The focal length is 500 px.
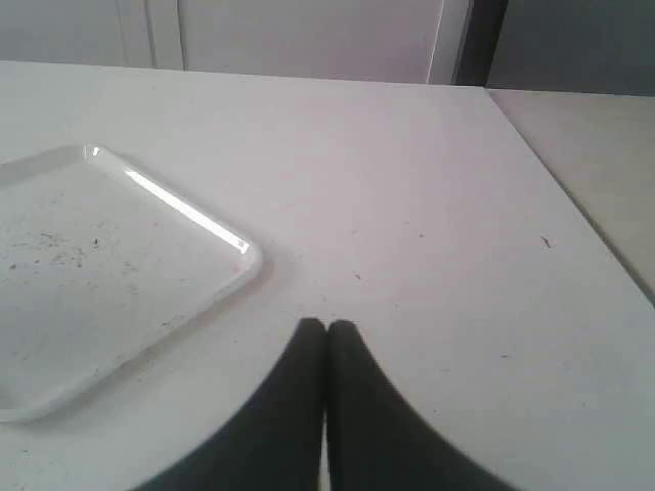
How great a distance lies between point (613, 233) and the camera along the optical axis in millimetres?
446

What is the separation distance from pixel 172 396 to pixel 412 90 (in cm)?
53.8

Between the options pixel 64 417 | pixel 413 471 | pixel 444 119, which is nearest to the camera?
pixel 413 471

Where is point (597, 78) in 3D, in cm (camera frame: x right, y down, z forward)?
(51.8, -27.9, 97.3)

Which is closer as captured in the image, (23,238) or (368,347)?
(368,347)

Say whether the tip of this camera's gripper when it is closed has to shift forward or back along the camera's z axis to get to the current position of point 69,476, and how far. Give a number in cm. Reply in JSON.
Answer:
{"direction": "forward", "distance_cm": 12.3}

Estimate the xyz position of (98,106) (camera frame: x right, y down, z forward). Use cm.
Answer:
(-26.0, -13.4, 58.1)

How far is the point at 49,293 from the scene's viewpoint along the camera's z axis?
1.112 feet

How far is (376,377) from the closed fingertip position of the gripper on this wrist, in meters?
0.032

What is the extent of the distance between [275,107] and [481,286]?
354 millimetres

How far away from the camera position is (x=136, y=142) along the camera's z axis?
0.517 meters

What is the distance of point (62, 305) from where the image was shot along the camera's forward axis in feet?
1.084

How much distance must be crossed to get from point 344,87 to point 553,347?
0.461 meters

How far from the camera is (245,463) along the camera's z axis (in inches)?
2.46

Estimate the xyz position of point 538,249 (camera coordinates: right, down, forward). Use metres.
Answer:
(0.175, 0.021, 0.417)

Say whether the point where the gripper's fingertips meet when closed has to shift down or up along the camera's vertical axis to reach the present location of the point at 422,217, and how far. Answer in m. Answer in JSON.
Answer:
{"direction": "up", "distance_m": 0.038}

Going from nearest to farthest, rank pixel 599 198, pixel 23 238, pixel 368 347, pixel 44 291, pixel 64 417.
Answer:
pixel 64 417 → pixel 368 347 → pixel 44 291 → pixel 23 238 → pixel 599 198

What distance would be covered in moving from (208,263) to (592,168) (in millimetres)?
419

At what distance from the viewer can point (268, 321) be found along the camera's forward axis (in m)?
0.331

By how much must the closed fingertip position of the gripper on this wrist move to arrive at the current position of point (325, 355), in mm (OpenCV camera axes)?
(1, -7, -23)

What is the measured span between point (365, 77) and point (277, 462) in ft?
3.738

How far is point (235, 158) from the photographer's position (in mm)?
505

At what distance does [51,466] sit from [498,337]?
266mm

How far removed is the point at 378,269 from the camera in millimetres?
381

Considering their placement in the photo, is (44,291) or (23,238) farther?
(23,238)

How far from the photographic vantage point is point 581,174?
53.3 cm

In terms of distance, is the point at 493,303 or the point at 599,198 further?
the point at 599,198
